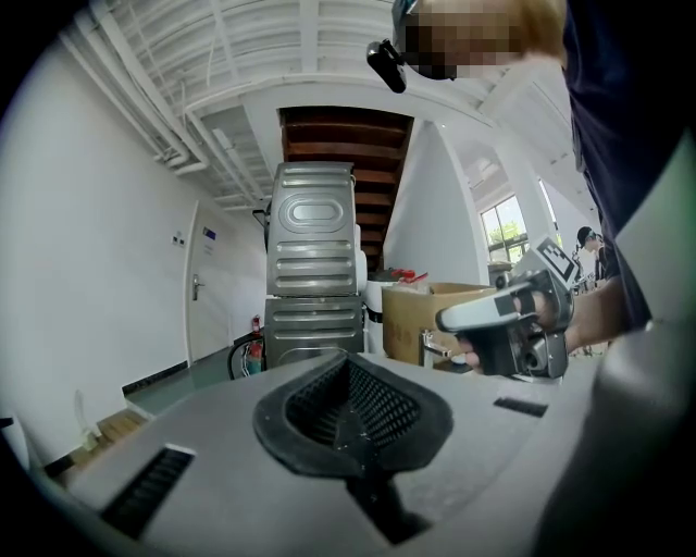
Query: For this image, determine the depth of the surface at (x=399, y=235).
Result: 2031 mm.
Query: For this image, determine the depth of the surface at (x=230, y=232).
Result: 2376 mm.
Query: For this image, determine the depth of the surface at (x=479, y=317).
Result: 135 mm.
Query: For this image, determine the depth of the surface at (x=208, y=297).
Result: 1855 mm.
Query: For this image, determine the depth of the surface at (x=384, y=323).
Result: 1085 mm.
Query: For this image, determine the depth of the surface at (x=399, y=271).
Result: 983 mm.
